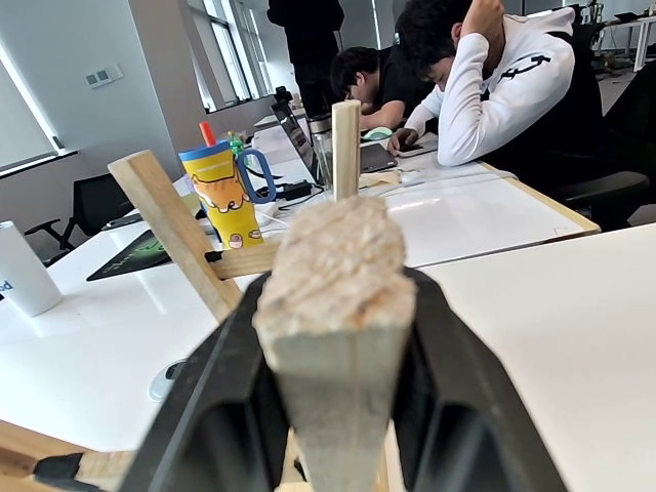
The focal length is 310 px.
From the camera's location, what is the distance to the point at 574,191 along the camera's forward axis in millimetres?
743

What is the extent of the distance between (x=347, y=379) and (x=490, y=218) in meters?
0.512

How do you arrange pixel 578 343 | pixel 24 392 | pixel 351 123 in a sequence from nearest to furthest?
1. pixel 351 123
2. pixel 578 343
3. pixel 24 392

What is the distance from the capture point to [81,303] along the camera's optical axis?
0.594 m

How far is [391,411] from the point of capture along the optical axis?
7.0 centimetres

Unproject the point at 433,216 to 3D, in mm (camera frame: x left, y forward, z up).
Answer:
(-177, 557, 78)

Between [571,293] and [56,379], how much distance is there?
62.8 centimetres

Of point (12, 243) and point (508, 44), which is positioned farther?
point (508, 44)

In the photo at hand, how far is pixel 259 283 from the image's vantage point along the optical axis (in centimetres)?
7.5

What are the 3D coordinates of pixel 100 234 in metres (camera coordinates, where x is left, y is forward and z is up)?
(0.748, 1.003, 0.084)

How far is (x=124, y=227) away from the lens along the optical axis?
40.01 inches

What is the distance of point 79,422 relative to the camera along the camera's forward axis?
13.12 inches

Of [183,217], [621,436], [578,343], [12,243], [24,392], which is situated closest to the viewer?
[183,217]

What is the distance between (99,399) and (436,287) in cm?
43.4

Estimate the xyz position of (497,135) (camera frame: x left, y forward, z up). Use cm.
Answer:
(-36.2, 69.2, 27.6)

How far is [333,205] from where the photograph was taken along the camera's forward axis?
8.2cm

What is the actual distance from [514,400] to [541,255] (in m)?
0.406

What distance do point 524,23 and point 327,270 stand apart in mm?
956

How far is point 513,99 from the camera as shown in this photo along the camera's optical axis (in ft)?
2.195

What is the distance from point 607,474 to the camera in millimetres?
192

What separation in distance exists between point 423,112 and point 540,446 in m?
1.226

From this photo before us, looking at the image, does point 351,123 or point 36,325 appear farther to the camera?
point 36,325
